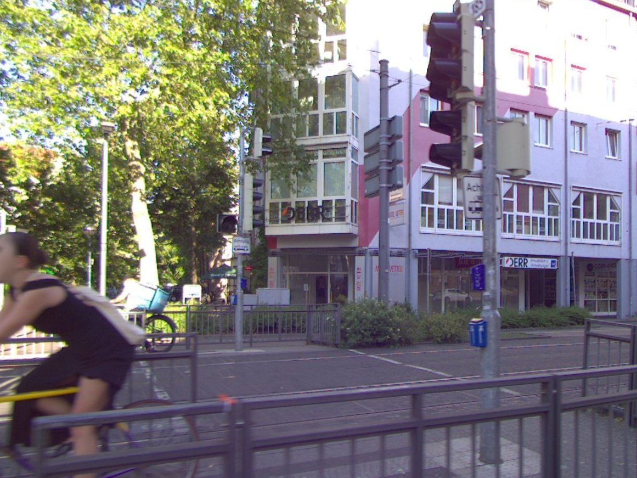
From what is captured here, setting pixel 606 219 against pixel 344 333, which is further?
pixel 606 219

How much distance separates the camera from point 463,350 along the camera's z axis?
10.5m

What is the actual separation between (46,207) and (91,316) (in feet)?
83.5

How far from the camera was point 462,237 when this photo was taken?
23010mm

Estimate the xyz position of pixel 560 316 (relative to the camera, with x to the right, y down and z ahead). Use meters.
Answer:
(10.12, 3.09, 21.50)

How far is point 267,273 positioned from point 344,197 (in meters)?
4.72

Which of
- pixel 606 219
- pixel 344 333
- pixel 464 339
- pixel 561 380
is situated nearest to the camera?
pixel 561 380

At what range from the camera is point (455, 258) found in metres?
25.9

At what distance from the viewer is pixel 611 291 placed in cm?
3055

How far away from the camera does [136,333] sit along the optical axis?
9.90 ft

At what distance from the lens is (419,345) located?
11408 millimetres

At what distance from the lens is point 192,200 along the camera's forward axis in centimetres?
3843

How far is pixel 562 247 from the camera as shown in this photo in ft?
82.1

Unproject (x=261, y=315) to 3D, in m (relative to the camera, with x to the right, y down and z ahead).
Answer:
(-1.85, 2.46, 18.11)

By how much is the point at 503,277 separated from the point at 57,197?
23.8 meters

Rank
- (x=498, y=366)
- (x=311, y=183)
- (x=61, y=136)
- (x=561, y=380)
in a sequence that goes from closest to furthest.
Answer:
1. (x=561, y=380)
2. (x=498, y=366)
3. (x=61, y=136)
4. (x=311, y=183)

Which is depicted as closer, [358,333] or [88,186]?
[358,333]

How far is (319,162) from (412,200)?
415 cm

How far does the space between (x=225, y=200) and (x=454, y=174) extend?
113ft

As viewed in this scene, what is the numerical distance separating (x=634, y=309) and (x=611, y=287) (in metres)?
4.39

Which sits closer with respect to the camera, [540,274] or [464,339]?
[464,339]

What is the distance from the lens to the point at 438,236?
22.5 meters

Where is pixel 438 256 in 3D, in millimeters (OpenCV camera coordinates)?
(5892, 815, 26008)
